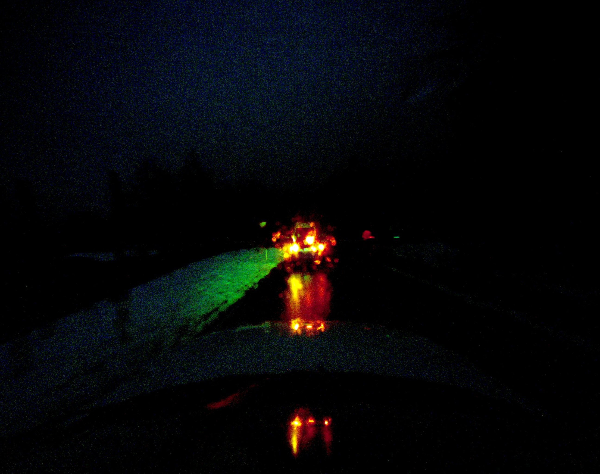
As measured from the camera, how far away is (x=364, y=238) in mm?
30751

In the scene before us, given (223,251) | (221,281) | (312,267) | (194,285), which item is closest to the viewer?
(194,285)

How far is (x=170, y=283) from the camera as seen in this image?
628cm

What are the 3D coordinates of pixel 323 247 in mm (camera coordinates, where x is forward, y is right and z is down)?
(11167, 960, 588)

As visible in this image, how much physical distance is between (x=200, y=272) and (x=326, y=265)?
5.89 metres

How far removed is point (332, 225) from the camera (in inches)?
2471

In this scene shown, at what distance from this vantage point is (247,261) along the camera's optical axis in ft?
37.3

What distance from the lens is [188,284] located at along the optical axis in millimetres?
6029

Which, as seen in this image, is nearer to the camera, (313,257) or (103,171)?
(103,171)

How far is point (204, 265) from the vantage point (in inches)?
397

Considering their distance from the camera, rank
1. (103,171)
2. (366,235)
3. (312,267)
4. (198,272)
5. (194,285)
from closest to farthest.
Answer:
(103,171) → (194,285) → (198,272) → (312,267) → (366,235)

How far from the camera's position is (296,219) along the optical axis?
1911 centimetres

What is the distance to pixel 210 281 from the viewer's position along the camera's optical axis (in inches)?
259

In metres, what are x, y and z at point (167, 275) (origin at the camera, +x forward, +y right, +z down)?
(8.38, -5.11, 1.46)

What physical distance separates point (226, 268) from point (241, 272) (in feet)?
3.62

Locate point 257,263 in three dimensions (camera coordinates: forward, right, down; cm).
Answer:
(1074, -223, 134)

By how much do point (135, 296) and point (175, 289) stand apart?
31.3 inches

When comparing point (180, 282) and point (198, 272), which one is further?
point (198, 272)

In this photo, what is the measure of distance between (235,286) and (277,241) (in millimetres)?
17528

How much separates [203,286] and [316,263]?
6201 mm

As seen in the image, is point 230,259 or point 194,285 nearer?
point 194,285

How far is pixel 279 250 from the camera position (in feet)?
64.3

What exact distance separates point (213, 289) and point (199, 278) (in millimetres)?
1653
